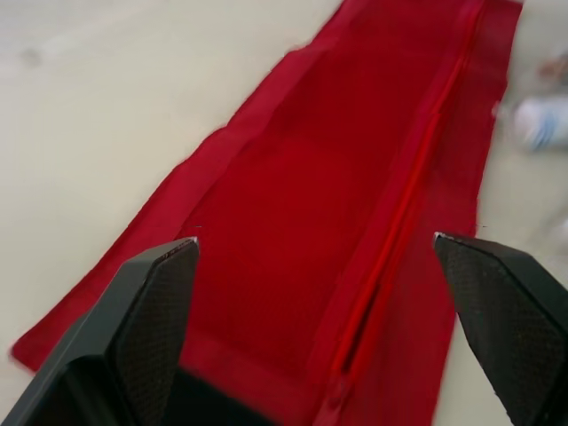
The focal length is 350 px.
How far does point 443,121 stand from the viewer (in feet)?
0.732

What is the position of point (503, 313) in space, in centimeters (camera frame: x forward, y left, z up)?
(7.0, -4.4, -2.0)

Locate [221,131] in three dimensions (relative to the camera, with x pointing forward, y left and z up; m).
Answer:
(0.225, 0.041, 0.053)

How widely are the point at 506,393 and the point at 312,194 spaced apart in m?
0.136

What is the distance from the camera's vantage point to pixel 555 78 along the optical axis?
0.247 metres

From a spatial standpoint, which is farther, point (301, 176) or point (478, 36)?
point (478, 36)

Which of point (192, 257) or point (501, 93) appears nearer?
point (192, 257)

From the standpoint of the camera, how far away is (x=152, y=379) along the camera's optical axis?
0.065 metres

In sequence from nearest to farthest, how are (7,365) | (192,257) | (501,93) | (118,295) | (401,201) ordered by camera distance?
(118,295)
(192,257)
(7,365)
(401,201)
(501,93)

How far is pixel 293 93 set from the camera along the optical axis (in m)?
0.239

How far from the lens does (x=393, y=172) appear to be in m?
0.201

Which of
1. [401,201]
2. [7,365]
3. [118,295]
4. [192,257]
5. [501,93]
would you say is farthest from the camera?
[501,93]

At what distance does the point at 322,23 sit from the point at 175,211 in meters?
0.219

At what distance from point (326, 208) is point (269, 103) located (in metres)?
0.093

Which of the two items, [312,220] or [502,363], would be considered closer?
[502,363]

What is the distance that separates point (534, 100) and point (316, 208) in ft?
0.581

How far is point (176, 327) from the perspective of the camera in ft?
0.259

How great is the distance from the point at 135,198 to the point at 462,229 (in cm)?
17.9

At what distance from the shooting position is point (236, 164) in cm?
20.6

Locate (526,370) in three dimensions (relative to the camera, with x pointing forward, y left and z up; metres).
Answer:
(0.064, -0.045, -0.029)

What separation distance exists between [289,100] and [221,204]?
0.092 metres

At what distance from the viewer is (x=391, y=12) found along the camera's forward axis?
0.295 metres

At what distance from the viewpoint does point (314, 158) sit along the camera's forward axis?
0.211m
